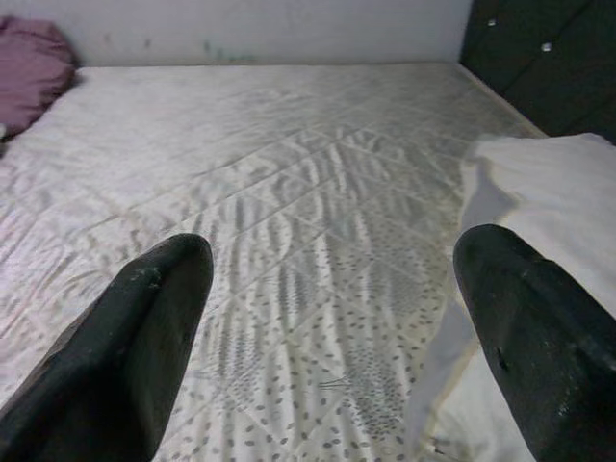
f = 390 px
Between the spot at pixel (262, 124) and the spot at pixel (564, 367), the object deeper in the scene is the spot at pixel (262, 124).
Between the spot at pixel (312, 333) and the spot at pixel (195, 324), the object deeper in the scene is the spot at pixel (312, 333).
Between the spot at pixel (515, 356) and the spot at pixel (316, 369), the object deeper in the scene is the spot at pixel (316, 369).
The real-world distance between the spot at pixel (564, 367) and the spot at pixel (262, 124) is approximately 911 millimetres.
The spot at pixel (235, 97) appears at a camera distance of 1031 millimetres.
distance from the spot at pixel (195, 324) to the spot at pixel (515, 356) is roughly 70 millimetres
